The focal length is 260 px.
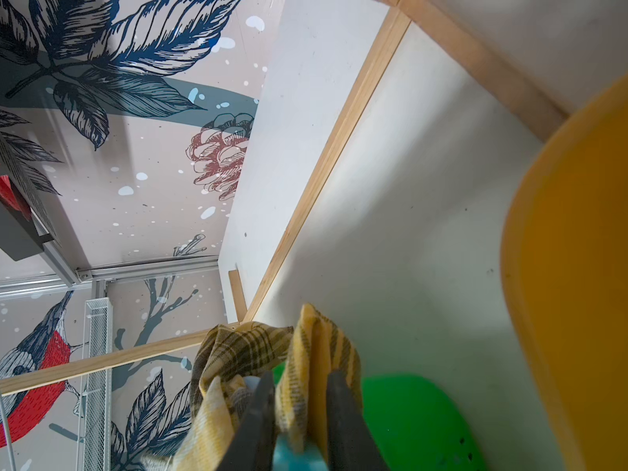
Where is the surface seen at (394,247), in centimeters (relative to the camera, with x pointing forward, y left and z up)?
(21.4, -6.3, -0.9)

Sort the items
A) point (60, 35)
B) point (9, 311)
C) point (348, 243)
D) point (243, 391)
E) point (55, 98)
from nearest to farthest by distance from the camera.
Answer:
point (243, 391) → point (348, 243) → point (60, 35) → point (55, 98) → point (9, 311)

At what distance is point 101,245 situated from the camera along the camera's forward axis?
2.351 feet

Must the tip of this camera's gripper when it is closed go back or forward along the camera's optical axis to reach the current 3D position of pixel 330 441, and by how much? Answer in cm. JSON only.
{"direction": "back", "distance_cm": 1.8}

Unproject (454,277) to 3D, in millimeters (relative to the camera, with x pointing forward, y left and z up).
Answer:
(173, -88, -25)

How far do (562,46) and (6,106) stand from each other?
64.7 centimetres

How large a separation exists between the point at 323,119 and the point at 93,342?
0.821 metres

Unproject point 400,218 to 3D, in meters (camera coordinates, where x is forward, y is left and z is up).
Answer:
(0.206, -0.066, 0.012)

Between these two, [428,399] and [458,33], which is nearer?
[458,33]

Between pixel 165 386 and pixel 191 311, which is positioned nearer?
pixel 165 386

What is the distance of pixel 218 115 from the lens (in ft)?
1.645

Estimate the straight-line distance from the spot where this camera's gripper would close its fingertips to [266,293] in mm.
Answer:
396

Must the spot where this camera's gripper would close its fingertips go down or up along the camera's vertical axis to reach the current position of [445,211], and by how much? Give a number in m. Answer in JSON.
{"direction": "up", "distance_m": 0.064}

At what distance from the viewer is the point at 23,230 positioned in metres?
0.358

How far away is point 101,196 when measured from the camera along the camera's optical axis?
0.577 m

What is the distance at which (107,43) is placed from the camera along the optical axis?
35.8 centimetres

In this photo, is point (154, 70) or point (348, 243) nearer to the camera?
point (348, 243)

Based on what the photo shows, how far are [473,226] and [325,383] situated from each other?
124mm

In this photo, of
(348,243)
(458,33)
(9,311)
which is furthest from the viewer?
(9,311)

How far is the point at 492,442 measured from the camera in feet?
0.531

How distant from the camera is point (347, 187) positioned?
25.7 cm

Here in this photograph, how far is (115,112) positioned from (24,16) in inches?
5.63

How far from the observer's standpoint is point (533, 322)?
8.4 cm

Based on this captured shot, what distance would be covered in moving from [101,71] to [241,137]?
24.5cm

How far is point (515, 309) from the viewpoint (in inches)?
3.43

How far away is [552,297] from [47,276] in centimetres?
105.7

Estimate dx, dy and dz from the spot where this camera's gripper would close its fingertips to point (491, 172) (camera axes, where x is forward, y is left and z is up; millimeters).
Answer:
(55, -101, 82)
